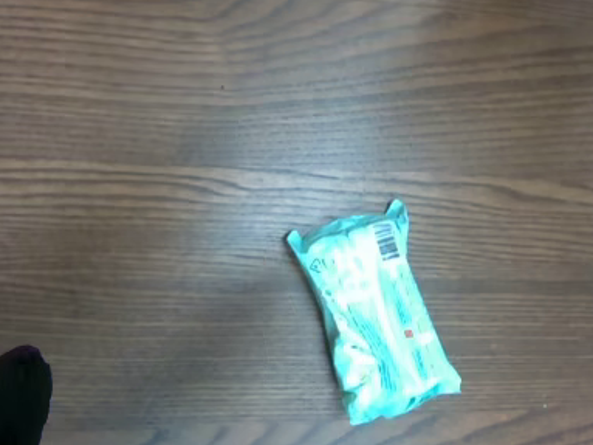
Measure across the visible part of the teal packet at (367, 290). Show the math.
Physical span ≈ 12.4 cm
Edge pixels: (344, 219), (406, 411)
Span in the image = √((406 − 344)² + (411 − 219)²) = 202 px
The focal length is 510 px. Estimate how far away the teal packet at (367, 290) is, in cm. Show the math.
Depth = focal length × physical span / span in the image = 510 × 12.4 / 202 = 31.3 cm
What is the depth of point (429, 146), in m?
0.35
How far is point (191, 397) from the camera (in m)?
0.31
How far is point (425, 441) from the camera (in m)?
0.34
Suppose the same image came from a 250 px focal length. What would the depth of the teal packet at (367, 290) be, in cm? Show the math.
Depth = focal length × physical span / span in the image = 250 × 12.4 / 202 = 15.3 cm
